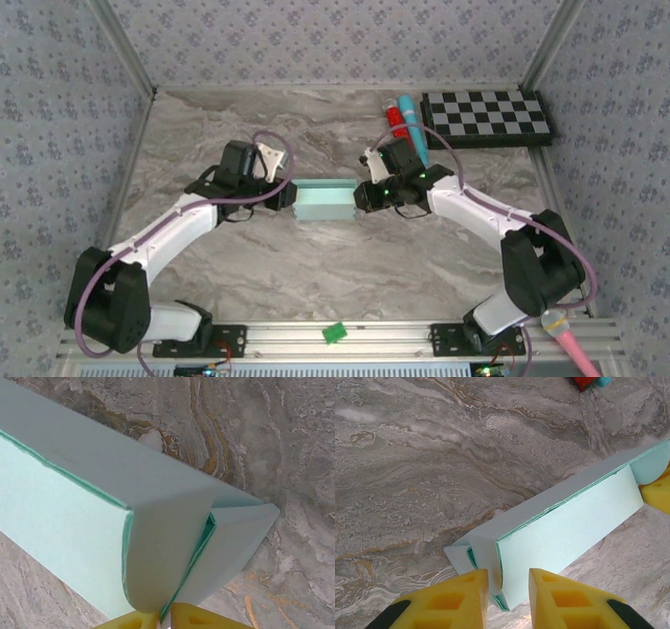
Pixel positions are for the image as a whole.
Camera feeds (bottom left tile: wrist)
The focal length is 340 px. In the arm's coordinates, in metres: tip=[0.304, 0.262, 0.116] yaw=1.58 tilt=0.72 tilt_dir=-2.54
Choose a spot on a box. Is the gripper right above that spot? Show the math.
Box: at (39, 493)
Spot straight below the gripper: (246, 580)
Gap right in the picture ≈ -0.036 m
Gap up in the picture ≈ 0.037 m
Picture right, in the arm's axes = (cos(yaw), sin(yaw)) = (cos(1.58), sin(1.58)) = (-0.009, 1.000)
Picture up, in the arm's axes = (-sin(yaw), cos(yaw)) = (-1.000, -0.009)
Move = gap right × picture right + gap up × picture up = -0.036 × (-0.009, 1.000) + 0.037 × (-1.000, -0.009) = (-0.037, -0.036) m
Goal = tip + move = (0.304, 0.262) + (-0.037, -0.036) = (0.267, 0.226) m
Distance to move = √((-0.037)² + (-0.036)²) = 0.052 m
Lined up (within 0.02 m)? 0.052 ≥ 0.02, so no
